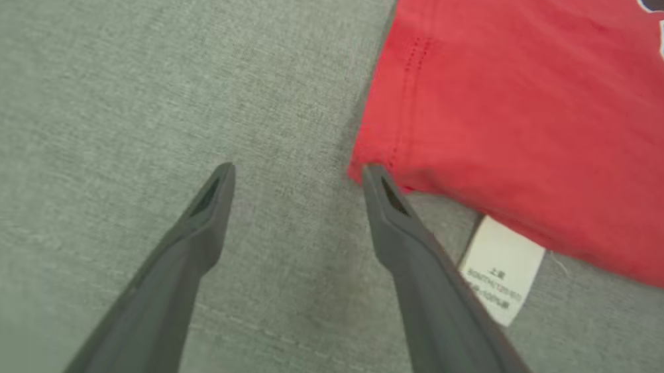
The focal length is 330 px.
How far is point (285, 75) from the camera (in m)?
0.126
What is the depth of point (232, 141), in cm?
11.6
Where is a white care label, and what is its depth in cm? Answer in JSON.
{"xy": [499, 267], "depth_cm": 11.0}
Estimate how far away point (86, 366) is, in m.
0.048
